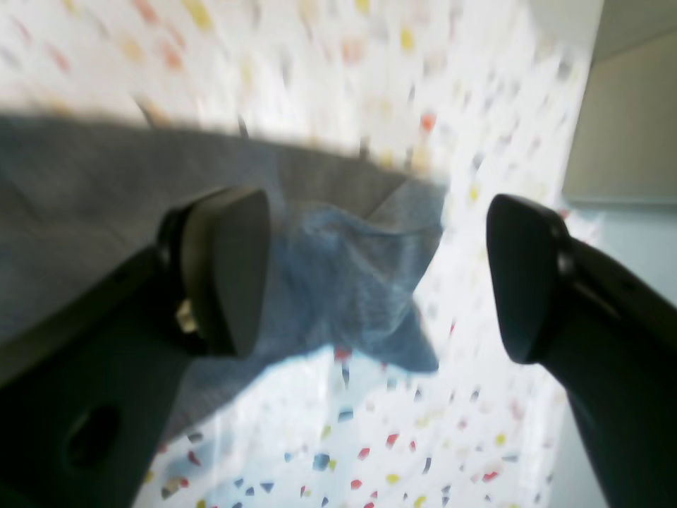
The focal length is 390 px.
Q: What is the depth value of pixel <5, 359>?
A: ~0.057 m
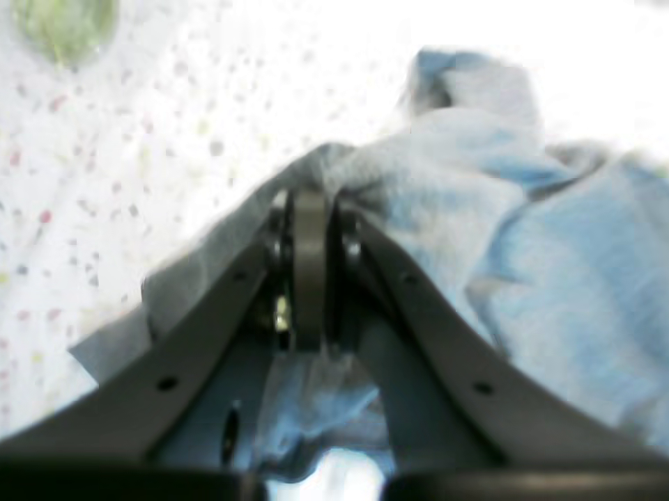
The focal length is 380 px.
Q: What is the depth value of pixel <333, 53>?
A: ~0.327 m
